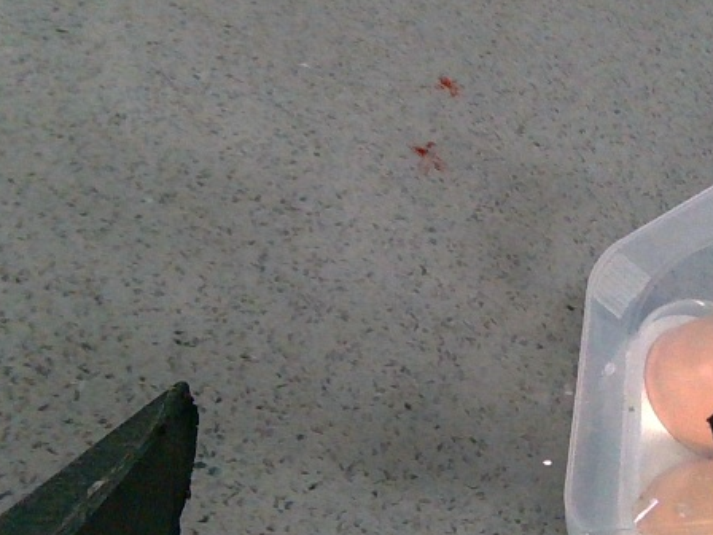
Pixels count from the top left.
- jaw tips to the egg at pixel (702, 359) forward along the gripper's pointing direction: 5.9 centimeters
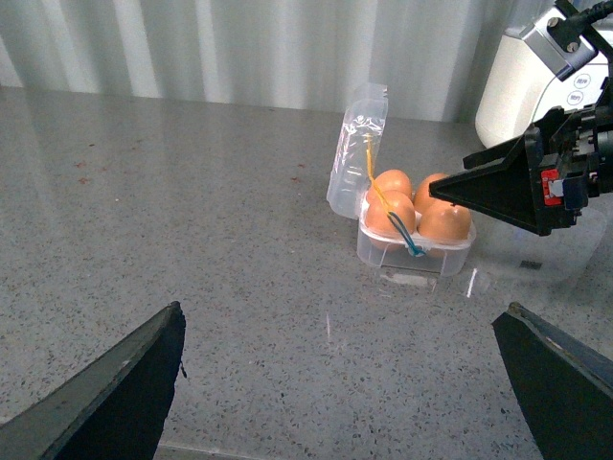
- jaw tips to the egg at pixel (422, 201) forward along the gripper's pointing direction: 24.1 centimeters
